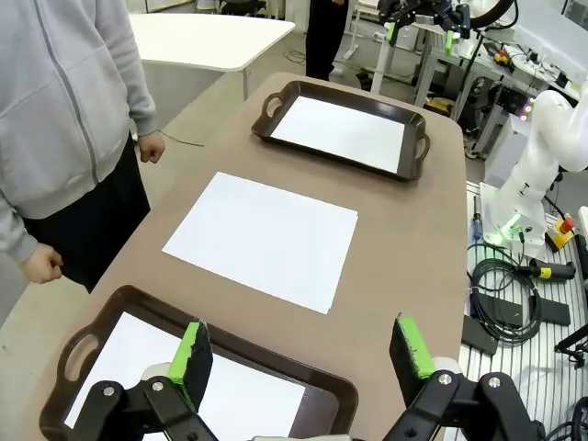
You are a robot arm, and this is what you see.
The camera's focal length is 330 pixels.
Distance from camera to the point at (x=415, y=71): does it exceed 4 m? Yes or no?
No.
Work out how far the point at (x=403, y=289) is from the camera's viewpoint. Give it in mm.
It's about 531 mm away.
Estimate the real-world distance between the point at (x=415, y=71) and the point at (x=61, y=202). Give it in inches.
Just about 116.5 in.
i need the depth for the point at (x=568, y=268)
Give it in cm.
About 70.4 cm from the camera.
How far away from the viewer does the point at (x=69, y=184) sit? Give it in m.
I'd say 0.541 m.
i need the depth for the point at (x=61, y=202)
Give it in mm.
Close to 555 mm.
